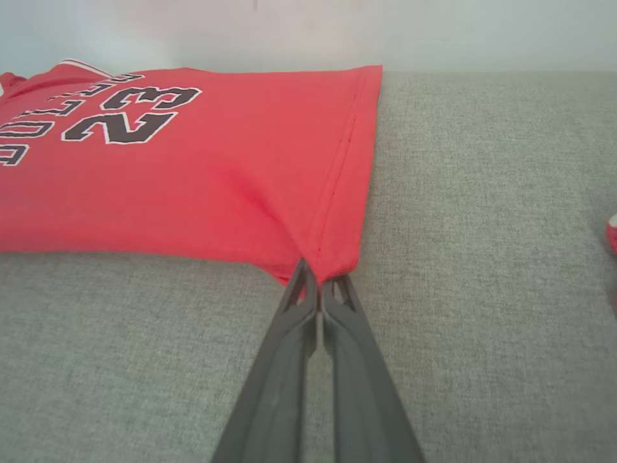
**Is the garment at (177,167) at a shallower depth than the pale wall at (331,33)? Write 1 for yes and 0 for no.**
1

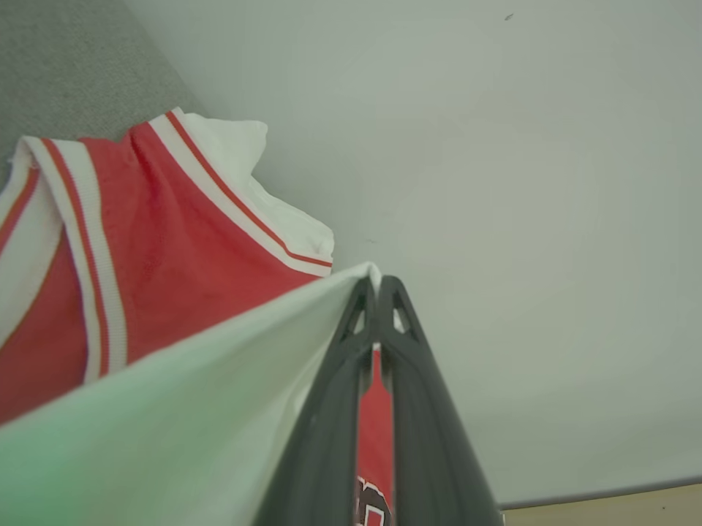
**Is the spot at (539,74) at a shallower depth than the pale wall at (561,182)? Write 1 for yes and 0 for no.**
1

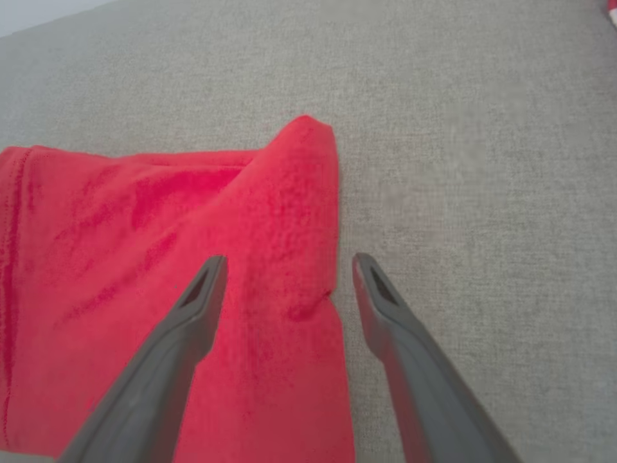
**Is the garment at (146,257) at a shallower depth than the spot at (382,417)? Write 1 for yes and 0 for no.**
0

